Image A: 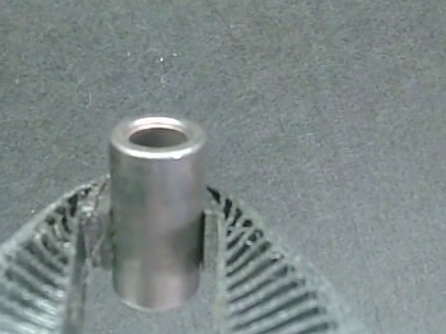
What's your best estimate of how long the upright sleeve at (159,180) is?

1.6 inches

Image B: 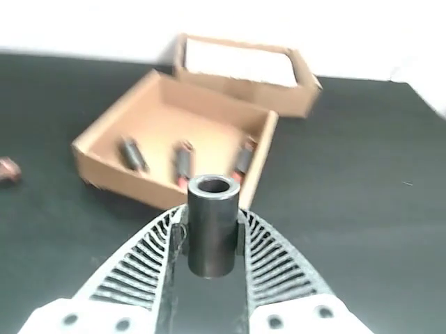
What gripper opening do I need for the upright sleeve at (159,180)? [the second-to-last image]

0.8 inches

